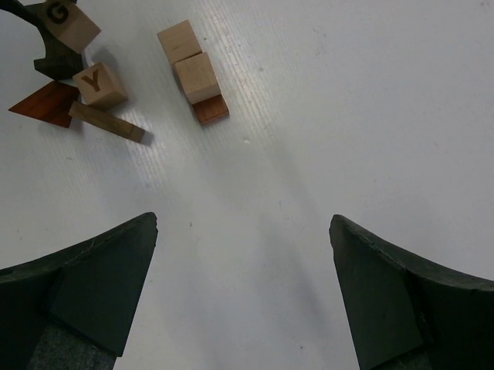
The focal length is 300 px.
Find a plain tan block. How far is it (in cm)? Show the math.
Position in the image: (179, 42)
Opposite edges: (172, 27), (186, 58)
Size in pixels = sqrt((186 - 172)**2 + (58 - 27)**2) = 34 px
True size ~ 2.9 cm
Distance from the camera = focal length * true size / size in pixels = 300 * 2.9 / 34 = 25.6 cm
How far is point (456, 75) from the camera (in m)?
0.299
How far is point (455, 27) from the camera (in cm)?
29.9
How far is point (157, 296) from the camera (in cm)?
29.8
